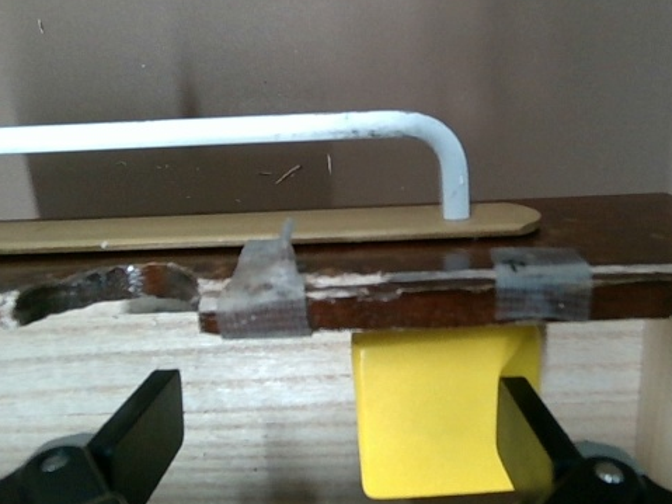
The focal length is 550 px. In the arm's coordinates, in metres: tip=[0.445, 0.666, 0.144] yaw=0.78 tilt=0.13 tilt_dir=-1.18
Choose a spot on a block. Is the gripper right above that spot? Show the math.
Block: at (435, 412)
Where the gripper would land: (346, 386)
Offset right in the picture ~ 0.026 m
Offset up in the picture ~ 0.001 m
Picture right, in the arm's axes = (cos(yaw), sin(yaw)) = (cos(0.78), sin(0.78)) = (0.711, 0.703)
Picture up, in the arm's axes = (-sin(yaw), cos(yaw)) = (-0.703, 0.711)
Move = offset right * picture right + offset up * picture up = 0.026 * (0.711, 0.703) + 0.001 * (-0.703, 0.711) = (0.018, 0.019) m
Goal = tip + move = (0.445, 0.666) + (0.018, 0.019) = (0.463, 0.685) m
Length of the move = sqrt(0.018**2 + 0.019**2) = 0.026 m
Lined up (within 0.02 m)? 0.026 >= 0.02, so no
